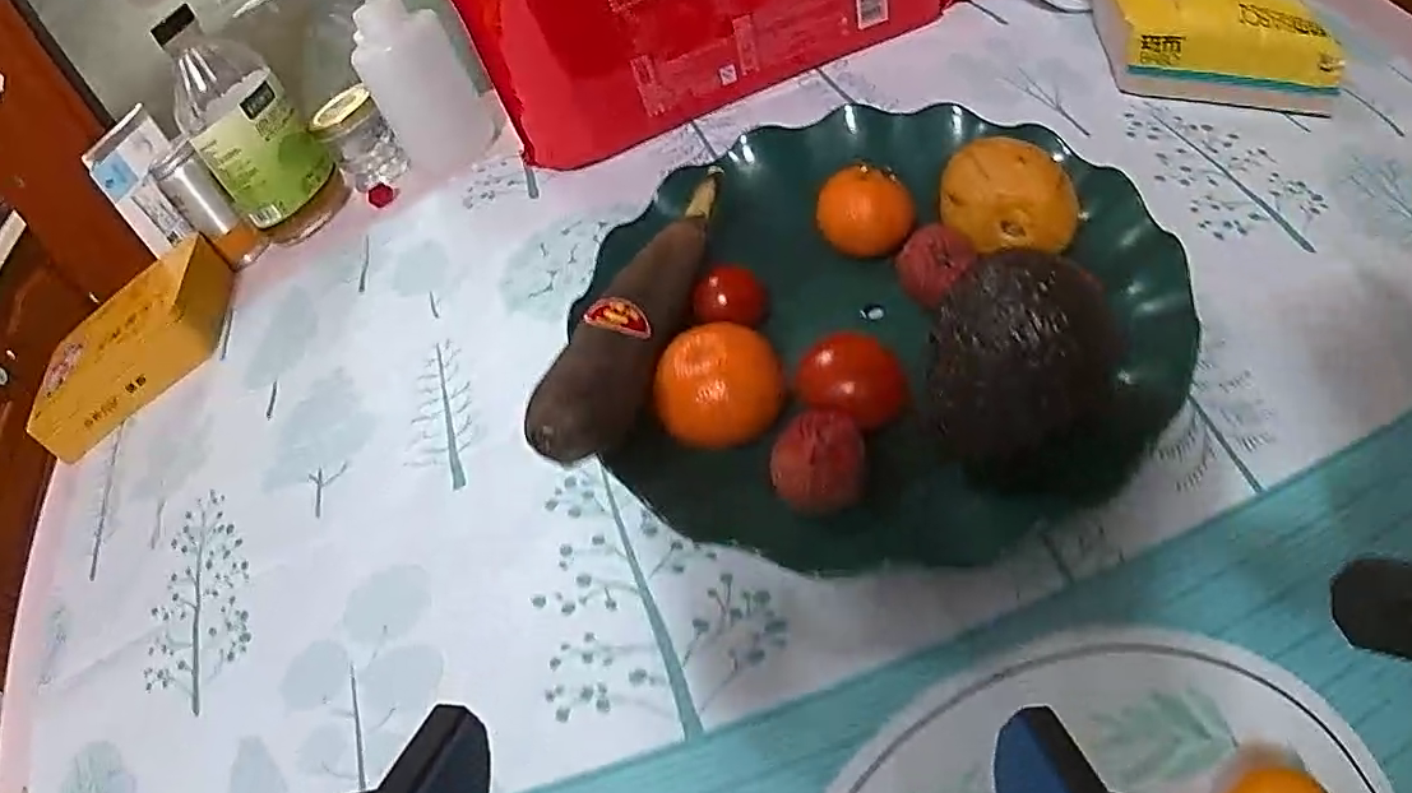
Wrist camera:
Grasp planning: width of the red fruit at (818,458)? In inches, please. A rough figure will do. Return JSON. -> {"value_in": 1}
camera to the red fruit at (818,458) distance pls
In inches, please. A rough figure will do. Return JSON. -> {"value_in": 9}
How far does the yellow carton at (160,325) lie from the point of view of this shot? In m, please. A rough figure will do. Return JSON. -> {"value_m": 0.40}
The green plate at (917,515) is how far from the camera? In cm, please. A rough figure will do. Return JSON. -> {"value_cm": 25}
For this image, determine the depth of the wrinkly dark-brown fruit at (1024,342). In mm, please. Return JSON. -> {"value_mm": 217}
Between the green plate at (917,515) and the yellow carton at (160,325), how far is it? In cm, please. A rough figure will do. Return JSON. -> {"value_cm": 47}
